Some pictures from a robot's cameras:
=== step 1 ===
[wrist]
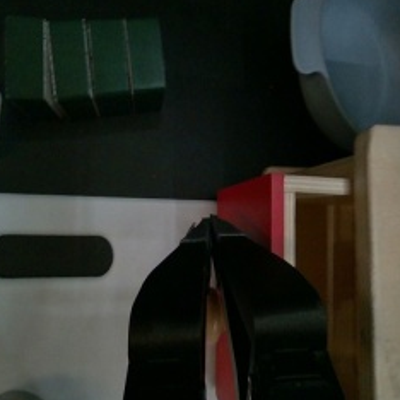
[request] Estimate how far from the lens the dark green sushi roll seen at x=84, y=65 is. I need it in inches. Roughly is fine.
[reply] 7 inches
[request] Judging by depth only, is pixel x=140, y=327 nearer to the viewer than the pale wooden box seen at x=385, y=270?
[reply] yes
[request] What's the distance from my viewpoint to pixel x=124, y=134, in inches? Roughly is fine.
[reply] 8 inches
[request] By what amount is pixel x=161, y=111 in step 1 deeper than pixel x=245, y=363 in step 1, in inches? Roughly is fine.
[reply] 5 inches
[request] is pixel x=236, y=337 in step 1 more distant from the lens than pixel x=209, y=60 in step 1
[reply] no
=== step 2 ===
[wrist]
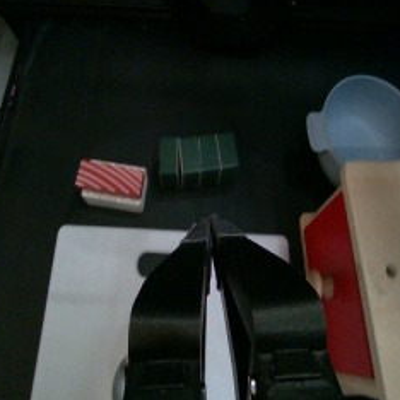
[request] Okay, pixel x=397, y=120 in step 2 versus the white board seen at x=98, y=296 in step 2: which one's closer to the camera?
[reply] the white board seen at x=98, y=296 in step 2
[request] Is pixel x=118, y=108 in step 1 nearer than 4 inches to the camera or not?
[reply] no
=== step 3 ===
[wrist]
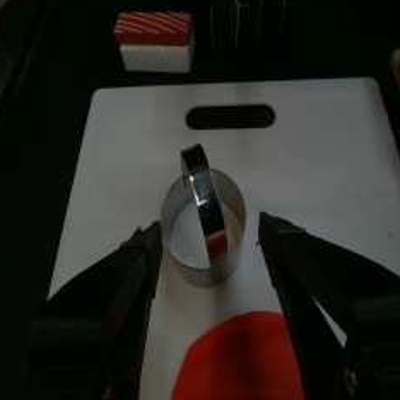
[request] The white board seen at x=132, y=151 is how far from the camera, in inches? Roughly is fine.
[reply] 10 inches
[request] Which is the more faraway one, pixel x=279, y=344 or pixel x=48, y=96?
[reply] pixel x=48, y=96
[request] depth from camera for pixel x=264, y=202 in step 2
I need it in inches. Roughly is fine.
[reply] 14 inches
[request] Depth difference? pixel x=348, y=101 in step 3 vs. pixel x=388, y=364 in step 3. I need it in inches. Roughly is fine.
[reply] 7 inches
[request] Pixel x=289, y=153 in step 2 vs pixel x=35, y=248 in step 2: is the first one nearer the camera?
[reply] no
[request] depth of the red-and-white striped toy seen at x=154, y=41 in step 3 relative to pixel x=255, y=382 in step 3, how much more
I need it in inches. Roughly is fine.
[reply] 4 inches
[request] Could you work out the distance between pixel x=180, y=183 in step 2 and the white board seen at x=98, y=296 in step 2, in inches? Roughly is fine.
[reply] 6 inches
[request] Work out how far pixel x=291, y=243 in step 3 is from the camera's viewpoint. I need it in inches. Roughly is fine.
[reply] 4 inches
